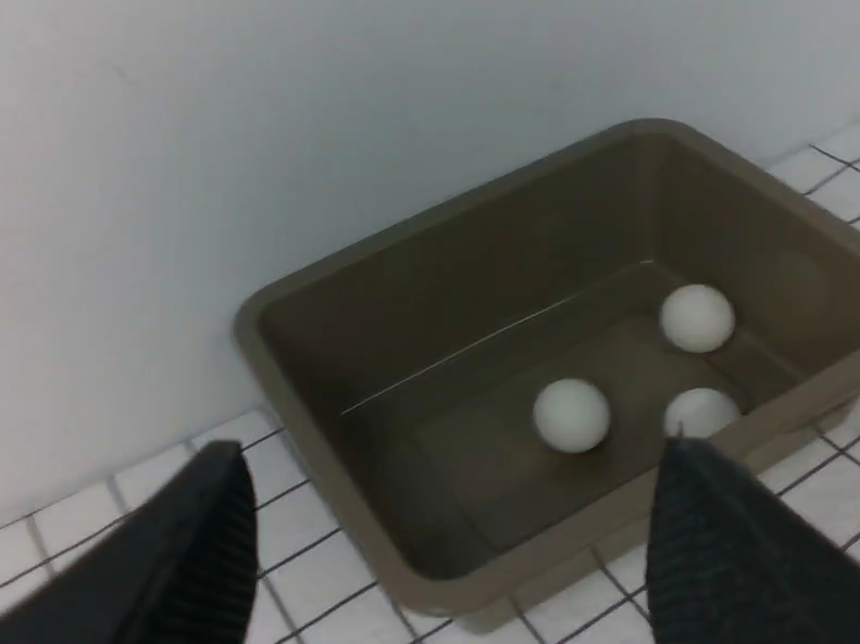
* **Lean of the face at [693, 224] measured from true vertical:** 7 degrees
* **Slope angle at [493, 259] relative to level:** 85 degrees
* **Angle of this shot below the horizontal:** 44 degrees
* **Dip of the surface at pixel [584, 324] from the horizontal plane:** 0 degrees
